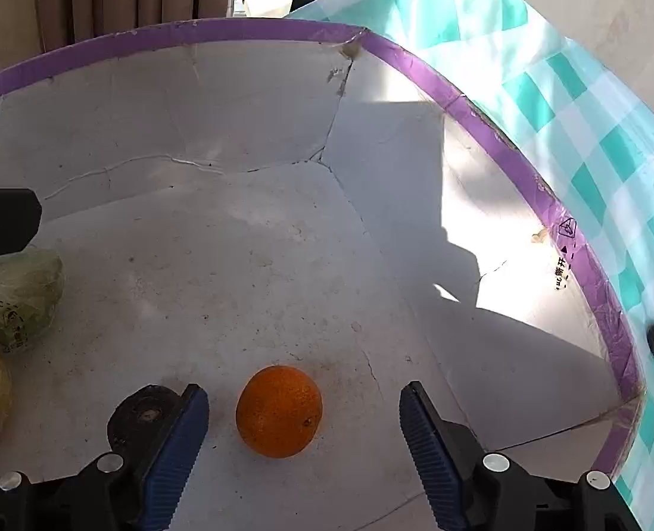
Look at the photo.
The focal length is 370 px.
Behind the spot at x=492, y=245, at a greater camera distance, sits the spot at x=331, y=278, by 55 mm.
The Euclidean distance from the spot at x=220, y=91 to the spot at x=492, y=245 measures 178 mm.
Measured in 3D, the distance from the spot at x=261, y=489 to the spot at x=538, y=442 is 138 mm.
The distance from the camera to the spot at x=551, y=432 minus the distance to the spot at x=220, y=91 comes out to -62 mm.
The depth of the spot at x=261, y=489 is 152 mm.
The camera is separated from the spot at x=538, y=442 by 140 mm.
